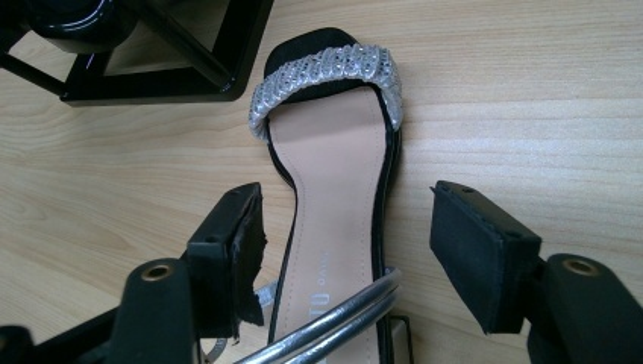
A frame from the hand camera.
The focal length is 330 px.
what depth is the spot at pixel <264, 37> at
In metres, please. Looks like 0.280 metres.
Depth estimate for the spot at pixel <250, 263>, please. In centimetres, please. I'd say 8.6 centimetres.
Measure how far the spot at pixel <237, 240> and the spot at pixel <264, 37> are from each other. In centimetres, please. 24.8 centimetres
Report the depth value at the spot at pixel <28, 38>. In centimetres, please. Roughly 53.2 centimetres.
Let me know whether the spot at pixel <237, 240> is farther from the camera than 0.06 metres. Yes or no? yes
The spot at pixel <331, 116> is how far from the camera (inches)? Around 8.1 inches.
